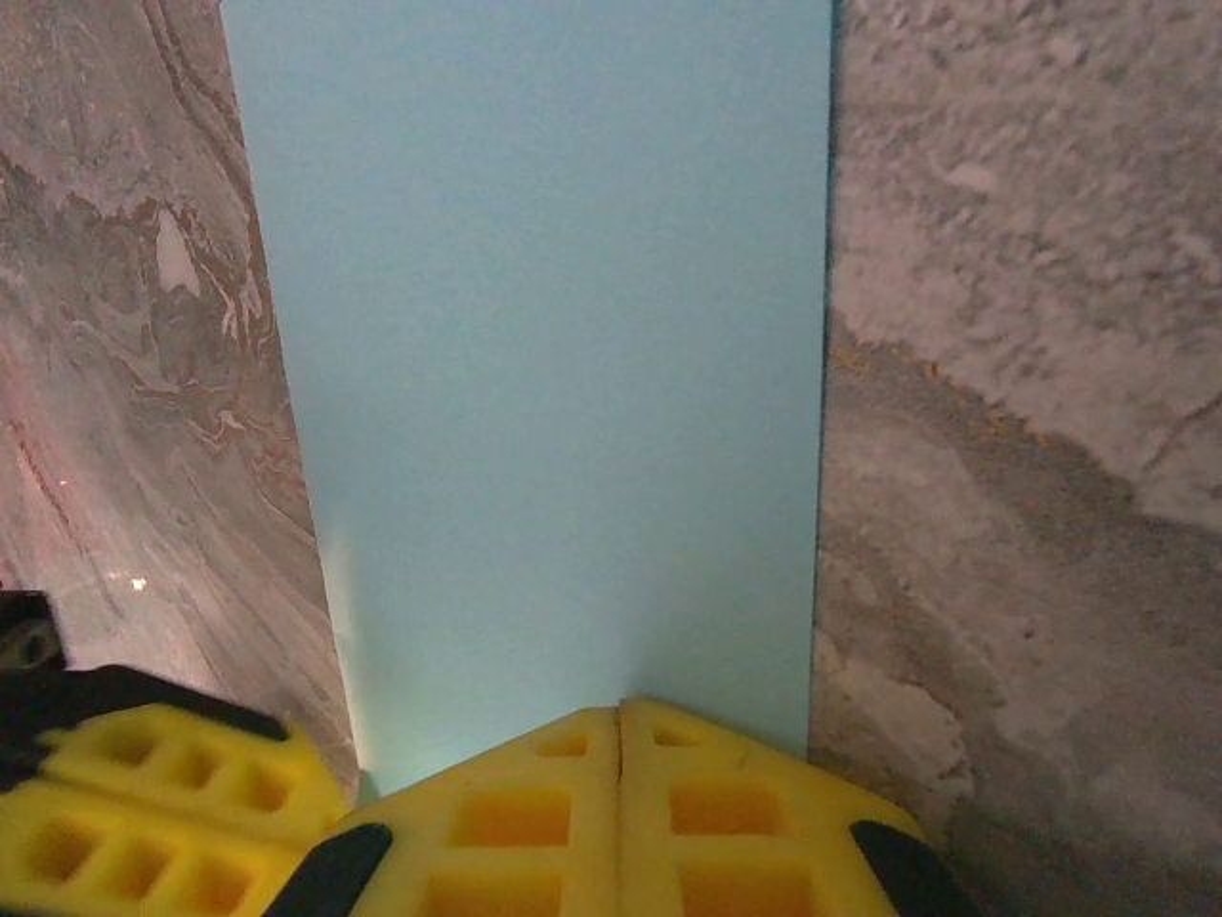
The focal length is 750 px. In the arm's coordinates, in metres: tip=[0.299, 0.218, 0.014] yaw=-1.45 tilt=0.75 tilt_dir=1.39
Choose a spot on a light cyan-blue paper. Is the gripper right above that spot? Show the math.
Light cyan-blue paper: at (545, 214)
Where the gripper would land: (633, 733)
Offset right in the image ≈ -0.010 m
Offset up in the image ≈ 0.064 m
Image right, in the arm's axes = (cos(yaw), sin(yaw)) = (cos(-1.45), sin(-1.45)) = (0.121, -0.993)
Image up, in the arm's axes = (-sin(yaw), cos(yaw)) = (0.993, 0.121)
Move = offset right × image right + offset up × image up = -0.010 × (0.121, -0.993) + 0.064 × (0.993, 0.121) = (0.062, 0.018) m
Target = tip + move = (0.299, 0.218) + (0.062, 0.018) = (0.361, 0.236) m
Length of the move = √(0.062² + 0.018²) = 0.065 m
Lined up (within 0.02 m)? 0.065 ≥ 0.02, so no
